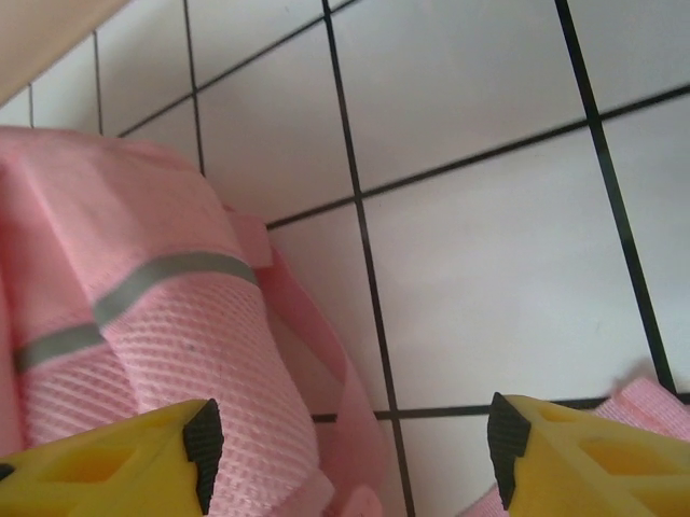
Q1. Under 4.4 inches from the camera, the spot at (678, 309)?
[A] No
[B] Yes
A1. [A] No

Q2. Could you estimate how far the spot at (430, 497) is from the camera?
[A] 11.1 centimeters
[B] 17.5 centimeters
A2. [B] 17.5 centimeters

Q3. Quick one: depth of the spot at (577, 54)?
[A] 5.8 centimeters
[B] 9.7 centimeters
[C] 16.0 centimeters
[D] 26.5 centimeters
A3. [C] 16.0 centimeters

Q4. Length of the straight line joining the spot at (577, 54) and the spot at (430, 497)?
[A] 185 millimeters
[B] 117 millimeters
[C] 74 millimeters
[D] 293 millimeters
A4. [A] 185 millimeters

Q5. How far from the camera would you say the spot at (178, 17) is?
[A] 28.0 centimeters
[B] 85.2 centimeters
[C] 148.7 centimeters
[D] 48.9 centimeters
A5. [A] 28.0 centimeters

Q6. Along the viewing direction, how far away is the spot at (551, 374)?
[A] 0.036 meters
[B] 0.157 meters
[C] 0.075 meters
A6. [B] 0.157 meters

